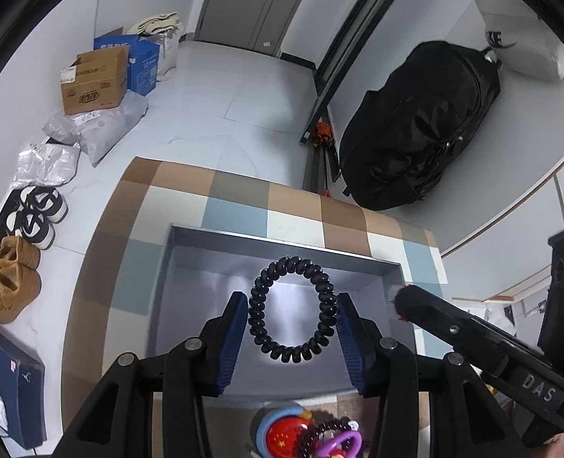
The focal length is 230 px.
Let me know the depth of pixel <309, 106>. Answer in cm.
Seen from the camera, pixel <309, 106> lies at a depth of 133.6 centimetres.
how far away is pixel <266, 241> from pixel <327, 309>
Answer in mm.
The actual distance between pixel <327, 309> and pixel <266, 241> is close to 58 millimetres.
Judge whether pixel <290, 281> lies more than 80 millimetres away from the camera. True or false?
True.
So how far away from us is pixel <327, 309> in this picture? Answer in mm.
From the lens, pixel <327, 309> is about 110 millimetres away.
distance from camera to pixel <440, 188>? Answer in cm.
From the lens, pixel <440, 188> is about 42.6 centimetres away.
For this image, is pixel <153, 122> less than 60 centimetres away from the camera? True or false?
False.
